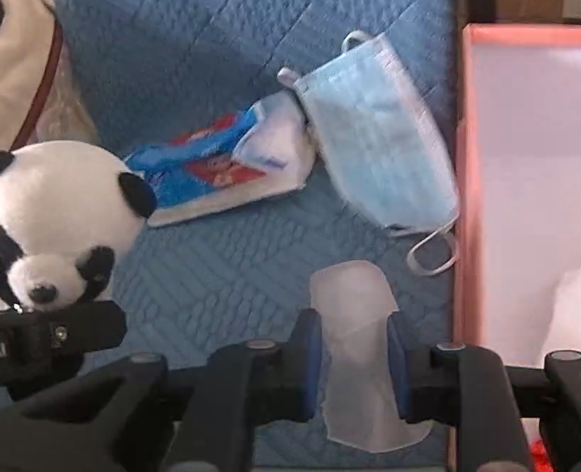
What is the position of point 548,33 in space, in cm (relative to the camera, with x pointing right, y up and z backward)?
(16.9, 13.4, -30.2)

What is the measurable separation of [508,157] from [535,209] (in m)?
0.052

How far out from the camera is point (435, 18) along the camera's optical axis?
1.091 ft

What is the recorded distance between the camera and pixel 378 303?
0.133 metres

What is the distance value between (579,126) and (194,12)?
30.9 cm

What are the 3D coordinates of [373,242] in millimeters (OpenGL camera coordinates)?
(62, -5, -392)

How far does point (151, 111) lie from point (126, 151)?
0.057 meters

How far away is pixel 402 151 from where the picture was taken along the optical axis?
40.1cm

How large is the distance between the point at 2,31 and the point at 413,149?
1.262ft

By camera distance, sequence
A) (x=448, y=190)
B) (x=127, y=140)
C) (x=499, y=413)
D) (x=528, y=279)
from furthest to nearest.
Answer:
(x=127, y=140) → (x=448, y=190) → (x=528, y=279) → (x=499, y=413)

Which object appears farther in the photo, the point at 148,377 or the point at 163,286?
the point at 163,286

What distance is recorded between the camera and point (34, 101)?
16.71 inches

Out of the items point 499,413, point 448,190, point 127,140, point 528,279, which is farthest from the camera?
point 127,140

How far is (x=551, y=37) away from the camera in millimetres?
303

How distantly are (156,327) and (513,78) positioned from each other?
0.313m

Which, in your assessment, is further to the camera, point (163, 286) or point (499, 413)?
point (163, 286)

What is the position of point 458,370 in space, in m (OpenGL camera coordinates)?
(0.029, -0.024, -0.088)

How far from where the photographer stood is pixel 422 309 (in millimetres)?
344

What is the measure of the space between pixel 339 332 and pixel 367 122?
297mm

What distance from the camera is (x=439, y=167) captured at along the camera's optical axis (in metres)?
0.390

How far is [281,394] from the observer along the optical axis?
9.0cm

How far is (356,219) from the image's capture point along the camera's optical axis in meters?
0.411

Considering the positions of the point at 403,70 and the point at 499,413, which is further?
the point at 403,70
